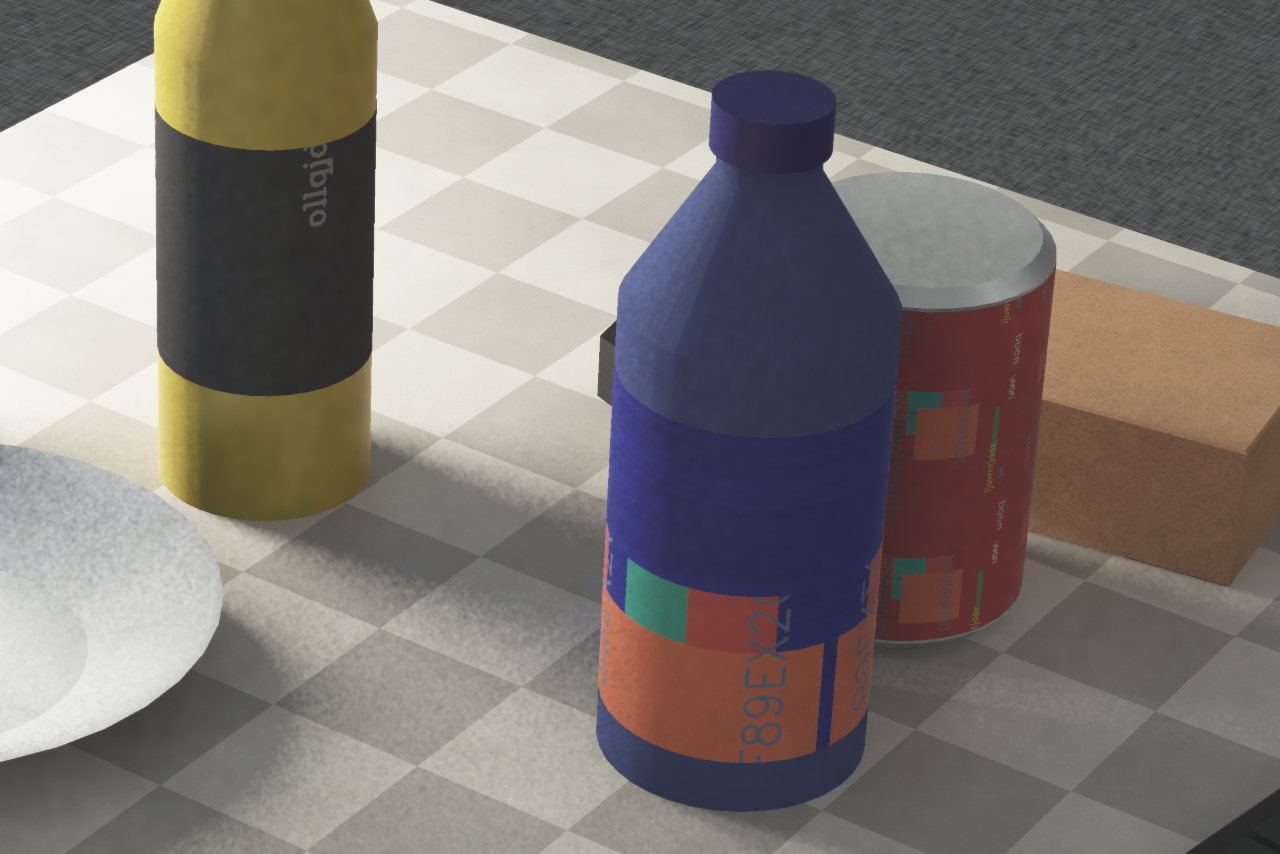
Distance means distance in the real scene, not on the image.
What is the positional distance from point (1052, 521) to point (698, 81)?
1.952 metres

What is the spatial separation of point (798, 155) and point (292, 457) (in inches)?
9.03

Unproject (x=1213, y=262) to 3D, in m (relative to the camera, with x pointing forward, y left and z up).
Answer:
(1.375, -0.181, 0.052)

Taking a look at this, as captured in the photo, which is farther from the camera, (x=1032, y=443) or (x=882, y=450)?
(x=1032, y=443)

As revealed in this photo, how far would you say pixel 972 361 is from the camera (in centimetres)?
112.5

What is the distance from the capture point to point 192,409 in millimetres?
1202

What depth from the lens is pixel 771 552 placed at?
1.063m

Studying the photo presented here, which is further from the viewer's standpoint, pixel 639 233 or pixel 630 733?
pixel 639 233

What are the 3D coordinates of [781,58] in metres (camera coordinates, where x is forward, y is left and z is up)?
(3.193, -0.104, 0.270)

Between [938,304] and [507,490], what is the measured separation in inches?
6.74

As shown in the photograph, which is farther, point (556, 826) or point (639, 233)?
point (639, 233)

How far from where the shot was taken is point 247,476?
3.955 ft

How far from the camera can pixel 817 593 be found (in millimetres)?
1074

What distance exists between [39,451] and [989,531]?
262 mm

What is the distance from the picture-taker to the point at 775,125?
1027mm

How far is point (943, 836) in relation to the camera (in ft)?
3.596

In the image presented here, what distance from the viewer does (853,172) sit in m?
1.419
